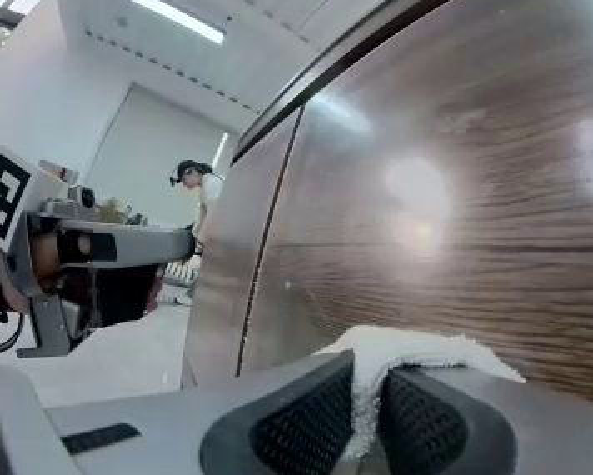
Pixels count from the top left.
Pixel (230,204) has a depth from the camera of 51.7 cm.
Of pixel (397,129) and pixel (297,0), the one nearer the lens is pixel (397,129).
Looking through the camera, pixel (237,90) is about 389.5 cm away.
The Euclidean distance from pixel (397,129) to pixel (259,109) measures 472.6 cm.
